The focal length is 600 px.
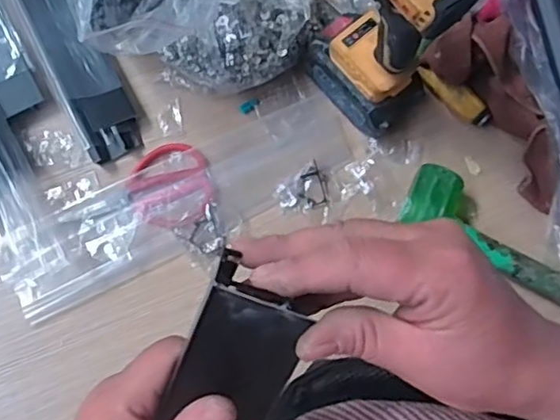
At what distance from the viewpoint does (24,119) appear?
2.114 ft

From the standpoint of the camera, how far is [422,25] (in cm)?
43.5

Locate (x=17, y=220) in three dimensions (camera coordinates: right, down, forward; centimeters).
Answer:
(-26.2, 0.7, 60.3)

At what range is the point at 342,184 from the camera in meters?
0.658

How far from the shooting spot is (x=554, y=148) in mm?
643

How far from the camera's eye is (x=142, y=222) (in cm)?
62.8

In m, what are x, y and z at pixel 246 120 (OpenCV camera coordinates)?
(-0.038, -0.105, 0.666)

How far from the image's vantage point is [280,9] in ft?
2.049

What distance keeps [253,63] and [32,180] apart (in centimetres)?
26.0

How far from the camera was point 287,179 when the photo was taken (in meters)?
0.648

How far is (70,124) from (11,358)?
24.4cm

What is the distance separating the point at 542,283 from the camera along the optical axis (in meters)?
0.628

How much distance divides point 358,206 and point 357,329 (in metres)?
0.412

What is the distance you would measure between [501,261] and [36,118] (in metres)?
0.520

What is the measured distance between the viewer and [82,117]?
63.7 cm

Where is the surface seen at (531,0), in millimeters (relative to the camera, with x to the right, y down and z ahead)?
(287, -242, 652)

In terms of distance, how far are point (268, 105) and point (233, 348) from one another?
0.434m
